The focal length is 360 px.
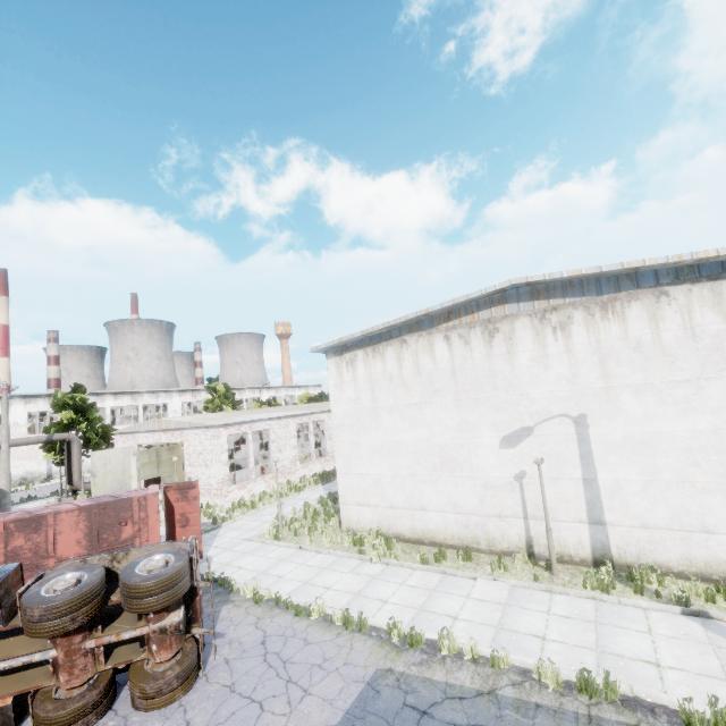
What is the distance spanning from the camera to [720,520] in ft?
30.8

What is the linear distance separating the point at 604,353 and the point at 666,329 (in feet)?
5.18

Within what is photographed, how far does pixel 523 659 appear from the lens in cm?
732

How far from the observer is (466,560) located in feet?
39.4

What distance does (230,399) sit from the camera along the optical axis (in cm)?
4244

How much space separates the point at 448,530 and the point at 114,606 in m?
10.0

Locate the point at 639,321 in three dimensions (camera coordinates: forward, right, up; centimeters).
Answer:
(1040, 791, 119)

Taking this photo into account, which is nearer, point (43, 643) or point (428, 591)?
point (43, 643)

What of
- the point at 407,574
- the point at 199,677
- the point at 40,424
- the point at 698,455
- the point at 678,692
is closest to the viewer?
the point at 678,692

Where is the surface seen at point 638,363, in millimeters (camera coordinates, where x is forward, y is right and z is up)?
(10383, 7868, -16)

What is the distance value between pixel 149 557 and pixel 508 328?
11.8m

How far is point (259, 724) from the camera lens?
6609mm

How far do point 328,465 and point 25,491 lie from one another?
30.8 metres

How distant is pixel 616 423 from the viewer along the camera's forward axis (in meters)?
10.6

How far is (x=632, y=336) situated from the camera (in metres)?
10.5

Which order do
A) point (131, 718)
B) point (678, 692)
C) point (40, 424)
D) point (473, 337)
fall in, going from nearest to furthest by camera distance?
1. point (678, 692)
2. point (131, 718)
3. point (473, 337)
4. point (40, 424)

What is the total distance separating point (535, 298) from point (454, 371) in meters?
3.60

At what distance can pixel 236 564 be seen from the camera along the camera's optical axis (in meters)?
13.6

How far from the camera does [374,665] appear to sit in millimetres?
7777

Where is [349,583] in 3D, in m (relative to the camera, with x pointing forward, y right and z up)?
(11.29, -0.41, -6.86)

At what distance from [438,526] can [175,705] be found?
8949 mm

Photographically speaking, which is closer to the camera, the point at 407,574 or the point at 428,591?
the point at 428,591

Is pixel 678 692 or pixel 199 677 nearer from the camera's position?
pixel 678 692
